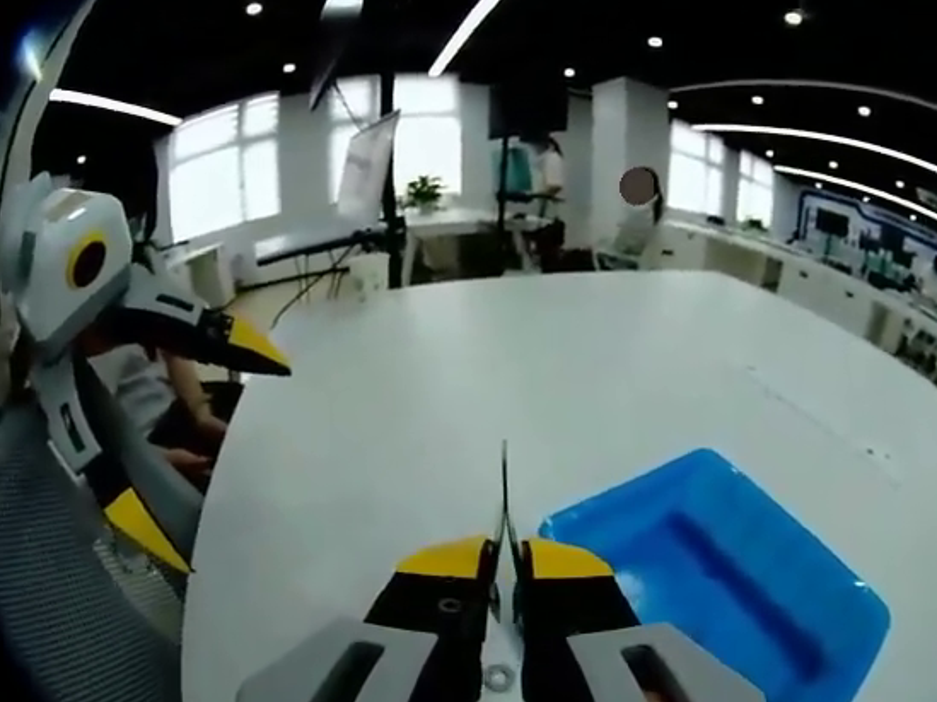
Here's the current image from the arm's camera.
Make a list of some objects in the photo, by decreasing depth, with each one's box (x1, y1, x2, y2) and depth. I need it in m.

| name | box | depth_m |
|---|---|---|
| white cabinet | [655, 227, 707, 270] | 2.973 |
| green potted plant | [403, 176, 444, 212] | 2.759 |
| black monitor | [490, 75, 568, 140] | 1.474 |

